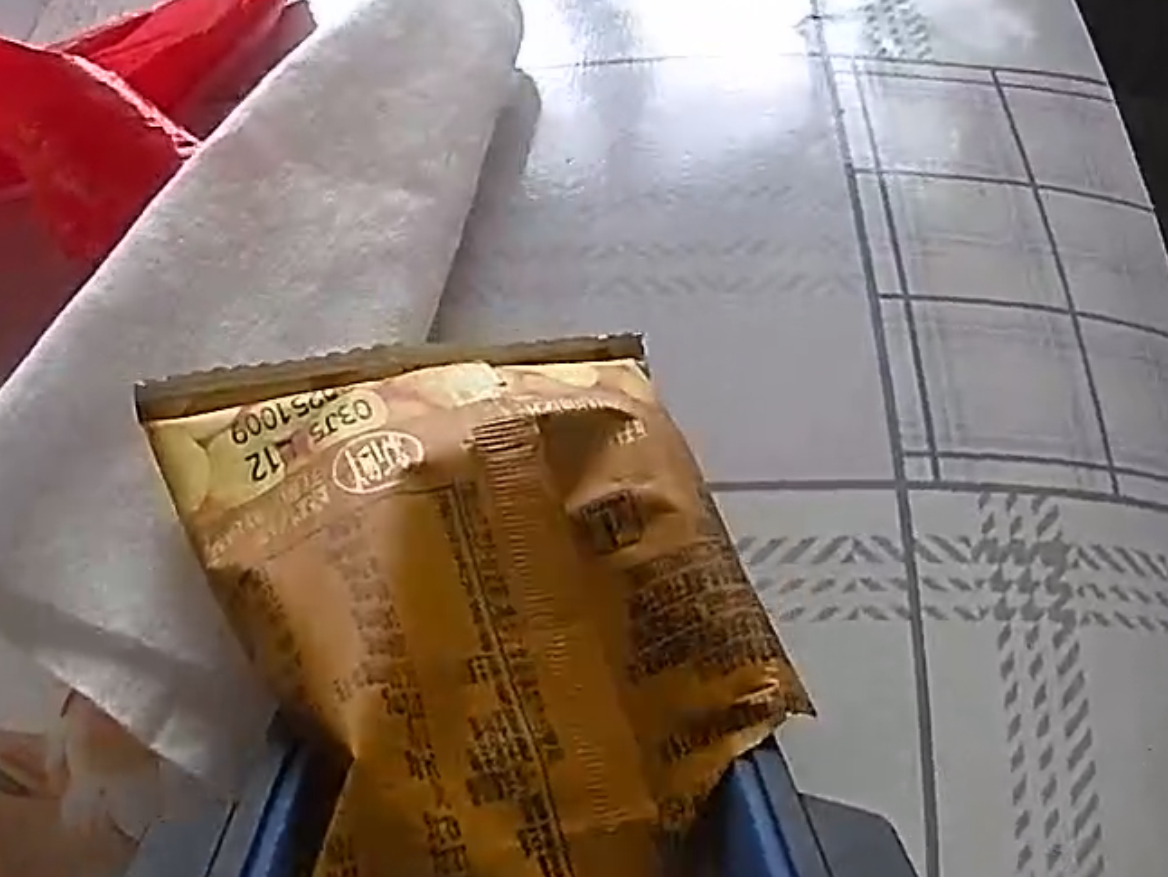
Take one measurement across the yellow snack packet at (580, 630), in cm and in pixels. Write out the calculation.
Physical size ≈ 4.9 cm
Edge pixels: (281, 699), (753, 591)
Apparent size = √((753 - 281)² + (699 - 591)²) = 484 px
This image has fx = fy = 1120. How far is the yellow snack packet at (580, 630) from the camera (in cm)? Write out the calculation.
Depth = focal length · physical size / apparent size = 1120 · 4.9 / 484 = 11.3 cm
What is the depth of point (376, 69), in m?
0.179
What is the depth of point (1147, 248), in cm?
17.2
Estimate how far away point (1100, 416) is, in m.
0.151
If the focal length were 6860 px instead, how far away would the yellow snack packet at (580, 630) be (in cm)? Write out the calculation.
Depth = focal length · physical size / apparent size = 6860 · 4.9 / 484 = 69.5 cm
